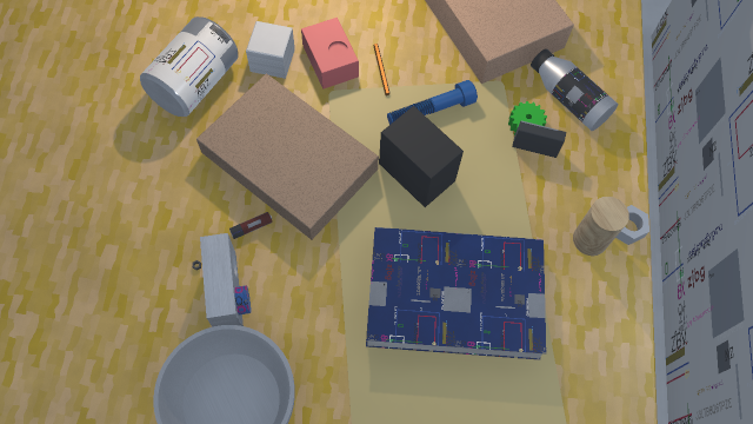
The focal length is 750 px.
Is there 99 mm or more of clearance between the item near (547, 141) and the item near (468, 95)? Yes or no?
No.
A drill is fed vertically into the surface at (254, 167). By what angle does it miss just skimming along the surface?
90°.
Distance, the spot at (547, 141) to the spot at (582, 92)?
82 mm.
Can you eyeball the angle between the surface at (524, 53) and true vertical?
0°.
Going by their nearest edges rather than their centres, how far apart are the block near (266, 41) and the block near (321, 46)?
12 mm.
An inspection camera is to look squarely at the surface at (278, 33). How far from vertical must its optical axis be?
0°.
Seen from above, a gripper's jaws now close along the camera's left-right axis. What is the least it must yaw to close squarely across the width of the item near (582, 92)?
43°.
